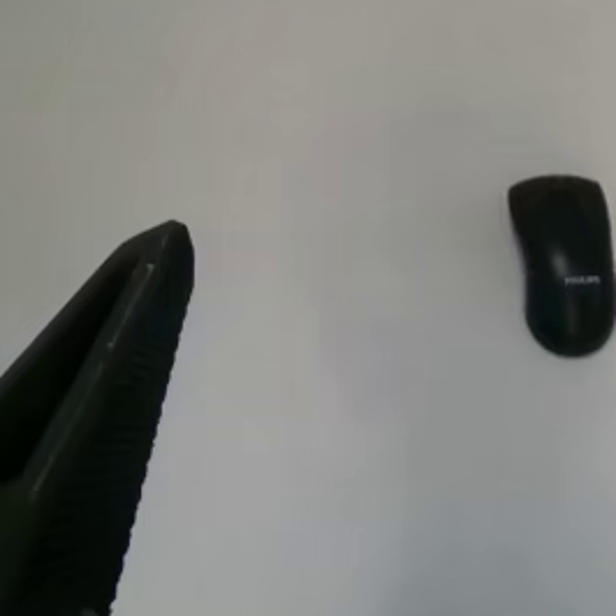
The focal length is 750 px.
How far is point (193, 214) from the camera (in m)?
0.455
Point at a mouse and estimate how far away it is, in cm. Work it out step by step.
Location: (563, 267)
Edge pixels: (553, 174), (580, 355)
Span in the image = √((580 − 553)² + (355 − 174)²) = 183 px
True span ≈ 11.0 cm
Distance from the camera = focal length × true span / span in the image = 750 × 11.0 / 183 = 45.1 cm
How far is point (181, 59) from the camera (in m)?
0.491
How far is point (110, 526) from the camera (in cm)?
8.8
